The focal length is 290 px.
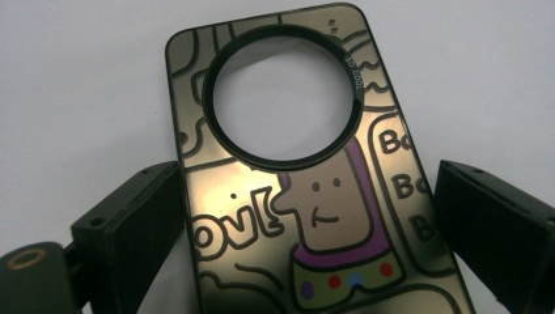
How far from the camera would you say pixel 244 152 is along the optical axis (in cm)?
9.0

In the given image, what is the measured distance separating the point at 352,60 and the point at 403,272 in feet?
0.22

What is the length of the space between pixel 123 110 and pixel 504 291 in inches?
5.10

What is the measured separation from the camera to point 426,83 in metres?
0.11

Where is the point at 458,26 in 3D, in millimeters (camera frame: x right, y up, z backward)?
(78, 56, -122)

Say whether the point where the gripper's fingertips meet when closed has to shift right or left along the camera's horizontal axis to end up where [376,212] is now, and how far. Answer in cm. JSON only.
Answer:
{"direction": "right", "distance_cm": 1.9}

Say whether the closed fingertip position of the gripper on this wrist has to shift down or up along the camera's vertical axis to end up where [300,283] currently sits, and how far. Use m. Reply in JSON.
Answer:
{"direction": "down", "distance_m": 0.028}

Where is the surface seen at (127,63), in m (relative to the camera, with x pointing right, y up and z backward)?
(-0.062, 0.039, -0.117)

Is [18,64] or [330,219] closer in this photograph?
[330,219]

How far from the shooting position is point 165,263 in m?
0.09

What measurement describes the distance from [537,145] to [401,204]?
70 millimetres

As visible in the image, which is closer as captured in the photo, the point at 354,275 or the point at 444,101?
the point at 354,275

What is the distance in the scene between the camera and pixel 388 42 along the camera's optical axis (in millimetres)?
120

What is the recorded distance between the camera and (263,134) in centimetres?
10.9

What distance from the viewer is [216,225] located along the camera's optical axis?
0.08 m

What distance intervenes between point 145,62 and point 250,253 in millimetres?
89

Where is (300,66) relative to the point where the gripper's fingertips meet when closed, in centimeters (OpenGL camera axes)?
(0.0, 4.5, -0.3)

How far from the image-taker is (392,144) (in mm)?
87

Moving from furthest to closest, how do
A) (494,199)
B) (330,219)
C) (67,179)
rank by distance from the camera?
(67,179) > (330,219) > (494,199)

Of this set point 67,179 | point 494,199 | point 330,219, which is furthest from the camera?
point 67,179

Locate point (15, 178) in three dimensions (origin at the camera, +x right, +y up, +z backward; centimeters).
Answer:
(-9.7, -0.8, -10.4)

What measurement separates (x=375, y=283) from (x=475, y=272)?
25 millimetres

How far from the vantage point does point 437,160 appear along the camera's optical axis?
106mm

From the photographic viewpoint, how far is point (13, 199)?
10.2cm

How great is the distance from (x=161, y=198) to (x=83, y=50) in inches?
3.44

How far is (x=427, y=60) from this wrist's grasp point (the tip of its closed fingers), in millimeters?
71
